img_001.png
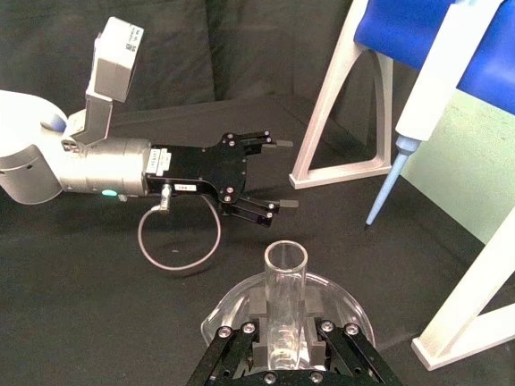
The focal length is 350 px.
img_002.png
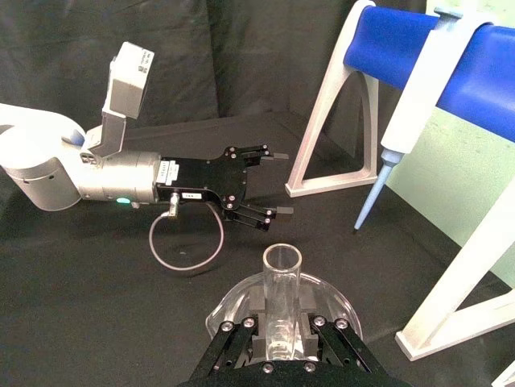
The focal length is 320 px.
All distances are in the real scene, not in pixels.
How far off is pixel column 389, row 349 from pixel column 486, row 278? about 16.5cm
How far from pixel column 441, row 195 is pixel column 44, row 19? about 92.2cm
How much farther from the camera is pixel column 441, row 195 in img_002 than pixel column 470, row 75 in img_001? 51.0cm
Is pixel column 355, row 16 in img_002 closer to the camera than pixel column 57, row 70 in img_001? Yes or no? yes
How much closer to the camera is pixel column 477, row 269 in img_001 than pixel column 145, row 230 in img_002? 18.2cm
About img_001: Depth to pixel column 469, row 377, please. about 29.8cm
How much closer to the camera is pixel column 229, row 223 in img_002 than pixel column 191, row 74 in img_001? 25.8cm
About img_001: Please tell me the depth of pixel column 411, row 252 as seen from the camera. about 41.3cm
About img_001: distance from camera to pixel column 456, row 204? about 81.2cm
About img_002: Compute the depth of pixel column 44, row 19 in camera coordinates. about 56.4cm
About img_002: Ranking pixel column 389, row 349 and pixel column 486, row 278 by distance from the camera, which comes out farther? pixel column 486, row 278
